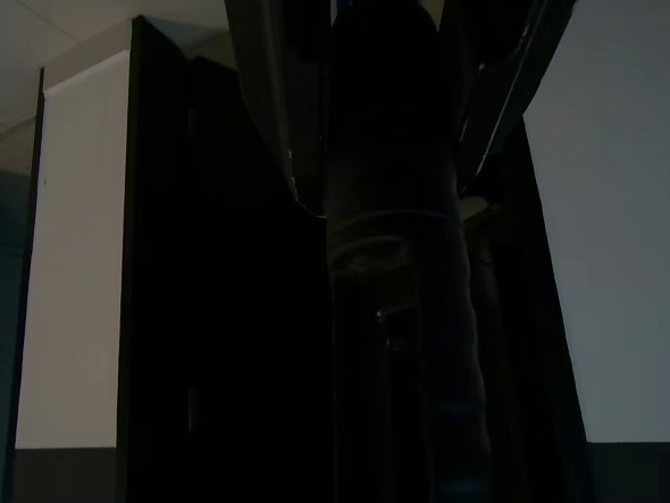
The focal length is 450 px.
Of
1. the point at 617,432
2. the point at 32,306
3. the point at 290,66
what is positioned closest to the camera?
the point at 290,66

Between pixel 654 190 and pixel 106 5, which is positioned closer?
pixel 654 190

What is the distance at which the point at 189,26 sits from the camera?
897 mm

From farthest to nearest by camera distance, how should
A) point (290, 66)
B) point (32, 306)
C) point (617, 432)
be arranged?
point (32, 306) → point (617, 432) → point (290, 66)

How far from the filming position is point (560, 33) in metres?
0.062

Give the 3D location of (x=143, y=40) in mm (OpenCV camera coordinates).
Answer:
(-346, -383, 823)

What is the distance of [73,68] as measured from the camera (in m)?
0.879

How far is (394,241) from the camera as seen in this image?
6.4 centimetres

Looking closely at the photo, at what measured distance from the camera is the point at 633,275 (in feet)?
1.391

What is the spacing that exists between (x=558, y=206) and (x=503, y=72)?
458 mm

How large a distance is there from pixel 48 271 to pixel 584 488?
85.8cm

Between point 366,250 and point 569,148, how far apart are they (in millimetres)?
489

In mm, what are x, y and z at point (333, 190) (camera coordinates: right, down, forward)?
(0, -10, 73)

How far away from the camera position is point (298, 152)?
0.073m

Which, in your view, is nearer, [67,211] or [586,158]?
[586,158]

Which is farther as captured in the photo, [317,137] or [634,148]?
[634,148]

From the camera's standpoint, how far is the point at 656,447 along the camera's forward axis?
378 millimetres

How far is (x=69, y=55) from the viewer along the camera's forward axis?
0.892 metres

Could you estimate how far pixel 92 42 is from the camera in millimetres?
873

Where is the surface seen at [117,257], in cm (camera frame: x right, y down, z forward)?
(-35.5, 1.0, 73.4)

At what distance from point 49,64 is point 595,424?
112.0cm

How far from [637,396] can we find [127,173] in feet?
2.515

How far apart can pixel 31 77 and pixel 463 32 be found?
1.204 meters
